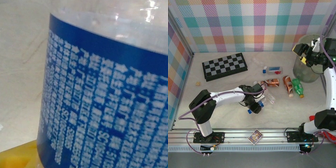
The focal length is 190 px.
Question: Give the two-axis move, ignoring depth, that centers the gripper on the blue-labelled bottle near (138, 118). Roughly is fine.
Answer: Right 1 cm, up 4 cm.

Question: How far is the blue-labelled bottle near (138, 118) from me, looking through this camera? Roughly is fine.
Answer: 5 cm.

